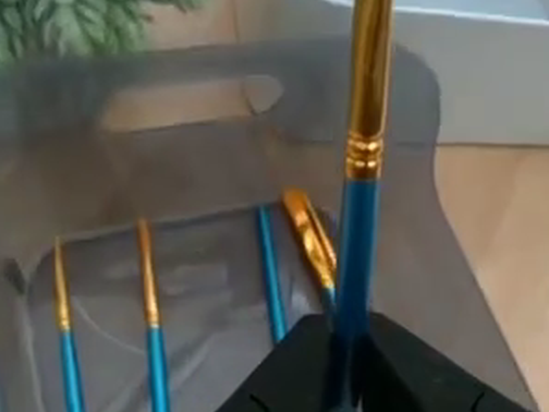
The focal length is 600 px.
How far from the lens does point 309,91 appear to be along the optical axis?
197 millimetres

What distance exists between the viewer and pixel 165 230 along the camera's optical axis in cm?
22.8

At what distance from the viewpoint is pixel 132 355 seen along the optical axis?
0.661ft

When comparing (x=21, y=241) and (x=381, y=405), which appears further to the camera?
(x=21, y=241)

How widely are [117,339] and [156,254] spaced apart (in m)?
0.035

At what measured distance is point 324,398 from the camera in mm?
74

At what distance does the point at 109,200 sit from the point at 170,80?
59 millimetres

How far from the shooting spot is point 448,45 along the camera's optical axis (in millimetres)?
214

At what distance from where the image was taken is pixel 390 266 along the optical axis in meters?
0.232

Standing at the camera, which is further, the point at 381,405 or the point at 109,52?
the point at 109,52

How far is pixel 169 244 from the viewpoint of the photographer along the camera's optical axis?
0.225 meters

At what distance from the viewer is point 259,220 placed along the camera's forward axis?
0.238 metres

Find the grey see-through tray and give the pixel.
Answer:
(10, 150)

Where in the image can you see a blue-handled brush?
[365,111]

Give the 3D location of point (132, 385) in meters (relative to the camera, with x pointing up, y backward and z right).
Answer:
(-0.059, -0.196, -0.047)

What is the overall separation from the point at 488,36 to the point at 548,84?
4.8 centimetres

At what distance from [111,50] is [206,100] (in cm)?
3.3

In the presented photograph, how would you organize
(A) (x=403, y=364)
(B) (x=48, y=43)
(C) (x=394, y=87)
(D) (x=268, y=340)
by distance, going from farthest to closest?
(D) (x=268, y=340) > (C) (x=394, y=87) > (B) (x=48, y=43) > (A) (x=403, y=364)

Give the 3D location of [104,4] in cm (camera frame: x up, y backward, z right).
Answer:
(5.4, -16.4, -4.6)
